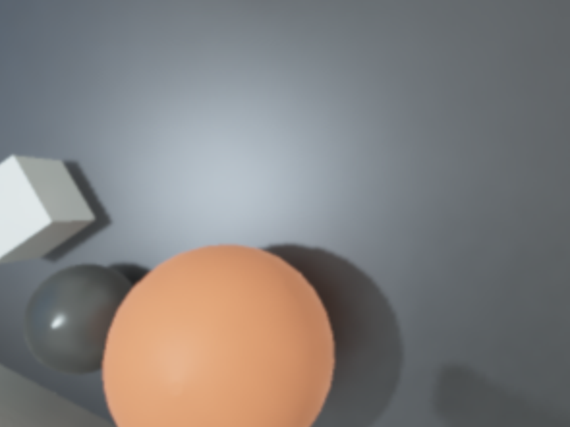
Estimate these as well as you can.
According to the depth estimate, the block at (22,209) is 24 cm from the camera.
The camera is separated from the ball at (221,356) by 18 cm.
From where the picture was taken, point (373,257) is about 23 cm away.
